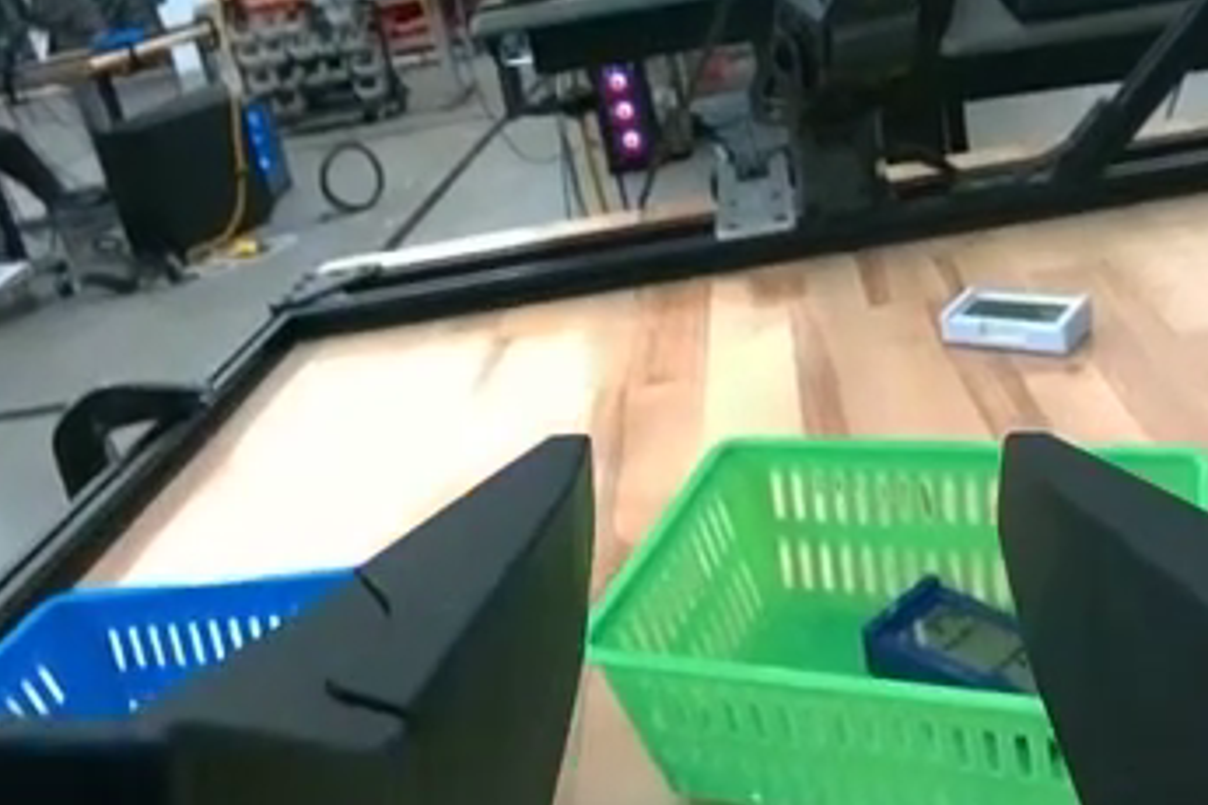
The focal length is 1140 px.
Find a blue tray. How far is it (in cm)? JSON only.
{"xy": [110, 645], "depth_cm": 34.9}
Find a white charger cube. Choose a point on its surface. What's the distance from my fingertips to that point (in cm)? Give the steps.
Where the fingertips would meet: at (805, 474), depth ≈ 11.0 cm
White charger cube: at (989, 320), depth ≈ 53.5 cm
Forward = object depth − fingertip depth = 53.5 − 11.0 = 42.5 cm
Right of the fingertips ≈ 12.6 cm
Down from the fingertips ≈ 0.2 cm
Straight-line distance = √(forward² + right² + down²) = √(42.5² + 12.6² + 0.2²) = 44.3 cm
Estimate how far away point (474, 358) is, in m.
0.641
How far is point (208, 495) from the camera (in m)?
0.537
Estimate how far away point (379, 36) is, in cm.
485.2
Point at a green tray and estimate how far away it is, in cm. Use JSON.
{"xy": [803, 530], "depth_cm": 36.9}
